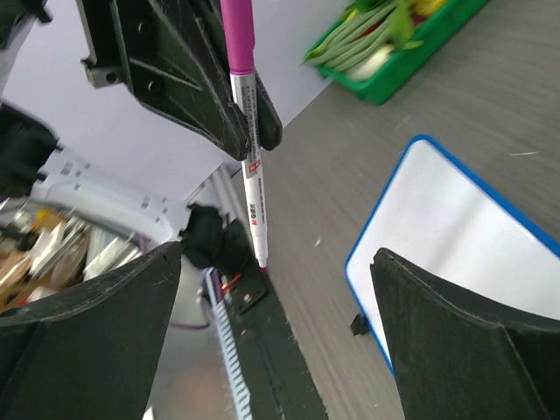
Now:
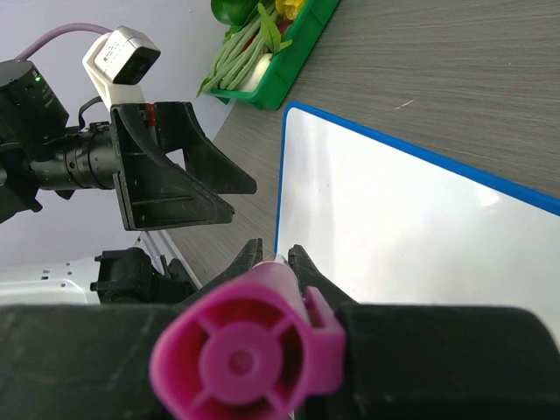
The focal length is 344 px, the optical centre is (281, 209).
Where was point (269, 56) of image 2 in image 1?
[389, 49]
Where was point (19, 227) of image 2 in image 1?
[105, 148]
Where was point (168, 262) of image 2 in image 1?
[230, 221]
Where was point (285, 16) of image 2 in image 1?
[416, 7]
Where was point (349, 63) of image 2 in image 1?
[473, 83]
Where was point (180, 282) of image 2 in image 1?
[242, 246]
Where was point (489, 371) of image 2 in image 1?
on the gripper
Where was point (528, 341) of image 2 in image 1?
on the gripper
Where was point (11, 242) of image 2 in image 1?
[95, 160]
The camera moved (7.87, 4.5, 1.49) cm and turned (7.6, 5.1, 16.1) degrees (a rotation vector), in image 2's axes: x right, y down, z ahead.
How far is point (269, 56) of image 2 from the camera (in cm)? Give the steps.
In image 1: (389, 49)
Lens distortion: small
With the camera's turn undone = (389, 49) rotated by (-7.6, -5.1, -16.1) degrees = (313, 86)
Shift in x = 313 - 269 = 44 px
Pixels from centre = 313 - 281 = 32 px
Depth = (focal length * move right - pixels from centre * move ahead) / shift = (344 * 7.87 - 32 * 1.49) / 44 = (2707.28 - 47.68) / 44 = 2659.6 / 44 = 60.4 cm
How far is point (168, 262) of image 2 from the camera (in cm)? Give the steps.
In image 1: (230, 221)
Lens distortion: small
With the camera's turn undone = (230, 221) rotated by (-7.6, -5.1, -16.1) degrees = (210, 286)
Shift in x = 210 - 168 = 42 px
Pixels from centre = 210 - 281 = -71 px
Depth = (focal length * move right - pixels from centre * move ahead) / shift = (344 * 7.87 - (-71) * 1.49) / 42 = (2707.28 - (-105.79)) / 42 = 2813.07 / 42 = 67.0 cm
